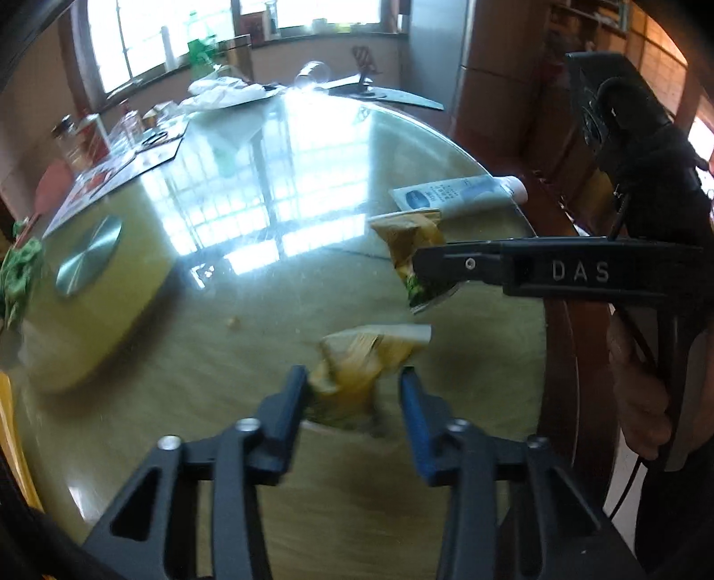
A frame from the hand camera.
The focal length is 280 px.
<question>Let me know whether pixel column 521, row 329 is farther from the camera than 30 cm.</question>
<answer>no</answer>
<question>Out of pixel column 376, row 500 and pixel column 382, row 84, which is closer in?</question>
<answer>pixel column 376, row 500</answer>
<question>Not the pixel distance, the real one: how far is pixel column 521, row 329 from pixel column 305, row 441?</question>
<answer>15.1 cm</answer>
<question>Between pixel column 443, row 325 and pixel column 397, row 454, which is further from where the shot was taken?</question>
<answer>pixel column 443, row 325</answer>
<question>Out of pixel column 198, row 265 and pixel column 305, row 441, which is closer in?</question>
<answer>pixel column 305, row 441</answer>
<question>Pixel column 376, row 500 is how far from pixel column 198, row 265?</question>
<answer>19.9 cm</answer>
